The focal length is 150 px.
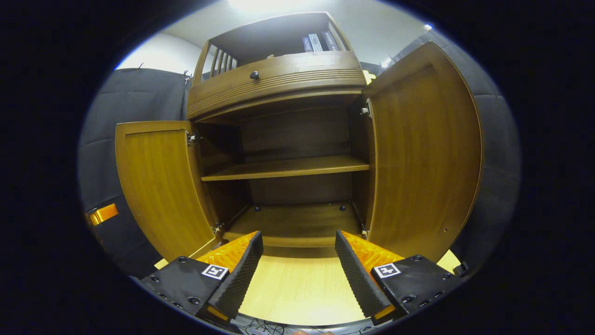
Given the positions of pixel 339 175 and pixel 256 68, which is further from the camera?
pixel 339 175

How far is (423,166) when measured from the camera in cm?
15.2

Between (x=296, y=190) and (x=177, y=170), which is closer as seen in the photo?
(x=177, y=170)

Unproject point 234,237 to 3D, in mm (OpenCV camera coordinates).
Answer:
(-244, 284, 481)

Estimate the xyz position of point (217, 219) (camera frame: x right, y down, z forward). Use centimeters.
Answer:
(-31.6, 21.5, 49.5)

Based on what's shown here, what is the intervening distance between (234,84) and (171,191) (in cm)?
39.2

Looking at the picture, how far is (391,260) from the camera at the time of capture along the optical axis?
72 mm

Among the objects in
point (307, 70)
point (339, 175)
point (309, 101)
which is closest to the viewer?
point (307, 70)

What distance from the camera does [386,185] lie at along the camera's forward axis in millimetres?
280

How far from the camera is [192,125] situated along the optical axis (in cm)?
38.6

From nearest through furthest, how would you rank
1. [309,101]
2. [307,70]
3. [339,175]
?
1. [307,70]
2. [309,101]
3. [339,175]

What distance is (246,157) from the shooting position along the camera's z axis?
72.9 centimetres

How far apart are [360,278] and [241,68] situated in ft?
1.766

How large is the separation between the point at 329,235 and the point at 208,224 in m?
0.437

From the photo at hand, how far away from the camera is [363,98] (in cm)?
31.3

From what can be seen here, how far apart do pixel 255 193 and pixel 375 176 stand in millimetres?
677

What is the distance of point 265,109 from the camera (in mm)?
452

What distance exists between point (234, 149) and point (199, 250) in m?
0.533

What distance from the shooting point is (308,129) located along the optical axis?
674mm

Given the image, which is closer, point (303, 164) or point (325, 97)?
point (325, 97)

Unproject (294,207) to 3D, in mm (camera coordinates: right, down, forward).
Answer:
(-19, 218, 765)

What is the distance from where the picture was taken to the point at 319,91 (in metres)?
0.316

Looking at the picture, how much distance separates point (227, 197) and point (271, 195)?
0.277 m
